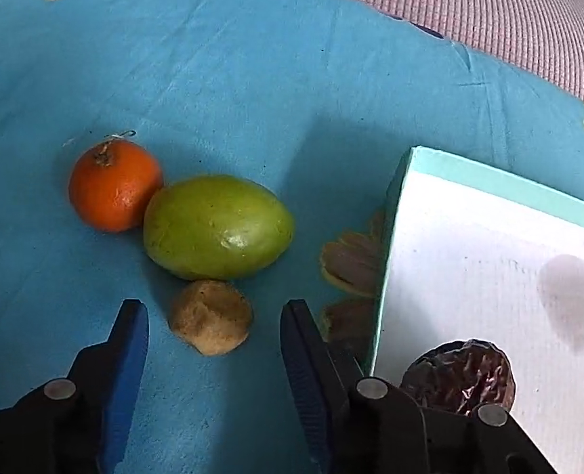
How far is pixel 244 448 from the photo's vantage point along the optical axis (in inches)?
4.70

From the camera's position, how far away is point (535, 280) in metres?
0.169

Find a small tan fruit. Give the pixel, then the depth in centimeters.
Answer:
(210, 317), 12.1 centimeters

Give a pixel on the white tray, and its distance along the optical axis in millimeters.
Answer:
(516, 253), 175 millimeters

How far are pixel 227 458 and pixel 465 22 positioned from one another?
360 millimetres

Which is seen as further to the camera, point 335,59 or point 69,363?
point 335,59

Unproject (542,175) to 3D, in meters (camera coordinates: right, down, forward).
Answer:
(0.147, -0.032, 0.208)

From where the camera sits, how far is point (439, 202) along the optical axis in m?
0.173

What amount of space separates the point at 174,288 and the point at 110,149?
2.19 inches

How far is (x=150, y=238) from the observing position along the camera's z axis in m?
0.128

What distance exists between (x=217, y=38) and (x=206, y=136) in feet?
0.251

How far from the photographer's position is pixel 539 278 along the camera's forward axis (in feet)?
0.559

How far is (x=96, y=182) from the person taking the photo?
0.433 feet

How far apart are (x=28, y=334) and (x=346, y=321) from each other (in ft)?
0.374

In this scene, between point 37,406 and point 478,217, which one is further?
point 478,217

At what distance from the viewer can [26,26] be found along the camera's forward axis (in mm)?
201

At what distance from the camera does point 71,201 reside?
0.137 metres

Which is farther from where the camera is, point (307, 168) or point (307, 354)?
point (307, 168)

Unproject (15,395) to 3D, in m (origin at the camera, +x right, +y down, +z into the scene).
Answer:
(-0.089, 0.056, 0.109)
